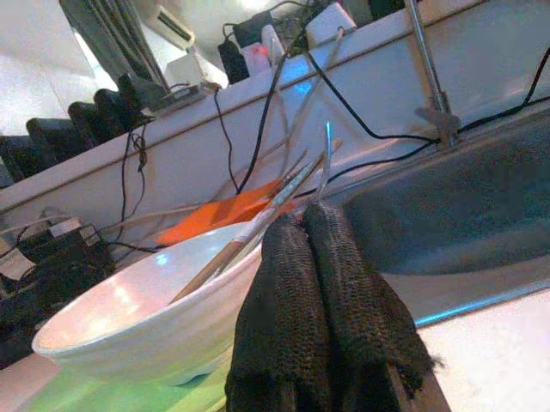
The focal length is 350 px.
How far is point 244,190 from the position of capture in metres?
0.652

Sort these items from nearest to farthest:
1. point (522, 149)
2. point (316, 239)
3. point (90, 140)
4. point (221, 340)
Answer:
1. point (316, 239)
2. point (221, 340)
3. point (522, 149)
4. point (90, 140)

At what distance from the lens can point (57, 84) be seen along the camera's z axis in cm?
107.7

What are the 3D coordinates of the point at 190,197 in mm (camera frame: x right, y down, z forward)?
(-163, -16, 669)

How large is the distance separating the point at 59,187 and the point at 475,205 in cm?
76.0

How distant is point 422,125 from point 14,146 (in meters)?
0.812

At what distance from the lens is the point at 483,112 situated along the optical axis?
1.912ft

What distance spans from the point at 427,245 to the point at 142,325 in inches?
19.18

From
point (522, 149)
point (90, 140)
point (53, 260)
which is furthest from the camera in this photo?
point (90, 140)

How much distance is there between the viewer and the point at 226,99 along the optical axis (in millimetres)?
611

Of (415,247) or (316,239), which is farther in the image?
(415,247)

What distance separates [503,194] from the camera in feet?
1.716

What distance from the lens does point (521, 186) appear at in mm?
516

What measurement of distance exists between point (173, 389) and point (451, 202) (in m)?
0.481

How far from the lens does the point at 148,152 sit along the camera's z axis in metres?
0.660

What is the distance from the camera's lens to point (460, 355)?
163 mm

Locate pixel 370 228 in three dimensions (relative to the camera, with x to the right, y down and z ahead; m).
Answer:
(0.145, 0.035, 0.533)

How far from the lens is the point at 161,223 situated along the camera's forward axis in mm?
685

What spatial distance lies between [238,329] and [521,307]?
173 millimetres

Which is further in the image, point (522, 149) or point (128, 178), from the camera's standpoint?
point (128, 178)

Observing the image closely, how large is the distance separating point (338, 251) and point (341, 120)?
0.576 m

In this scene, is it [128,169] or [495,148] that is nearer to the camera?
[495,148]

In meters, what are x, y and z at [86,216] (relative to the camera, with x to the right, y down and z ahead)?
(-0.385, 0.022, 0.708)
